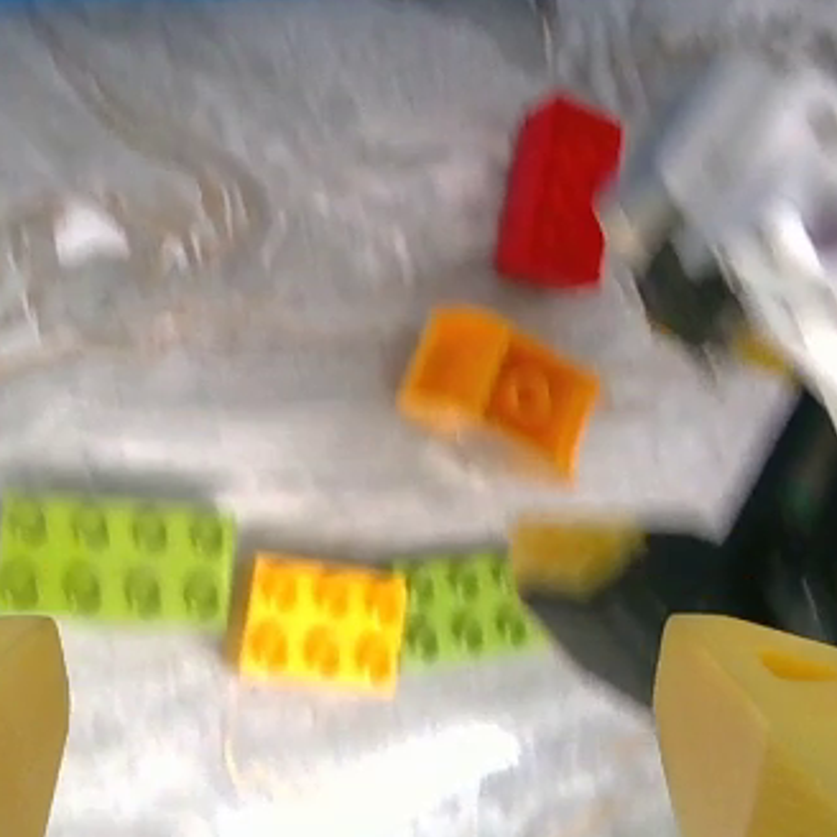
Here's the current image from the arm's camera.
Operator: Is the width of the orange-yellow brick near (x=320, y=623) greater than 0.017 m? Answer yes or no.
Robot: Yes
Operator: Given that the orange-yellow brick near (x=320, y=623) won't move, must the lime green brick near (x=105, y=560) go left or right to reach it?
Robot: Right
